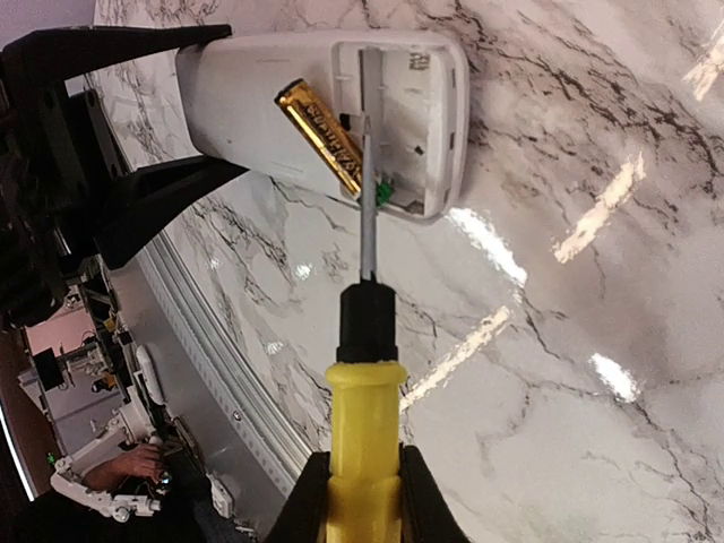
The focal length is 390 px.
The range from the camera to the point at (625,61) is 0.068 meters.
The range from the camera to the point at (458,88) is 0.087 meters.
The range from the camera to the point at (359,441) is 0.077 meters.
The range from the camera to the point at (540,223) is 0.099 meters.
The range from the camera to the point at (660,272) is 0.077 meters.
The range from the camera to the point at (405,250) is 0.137 meters.
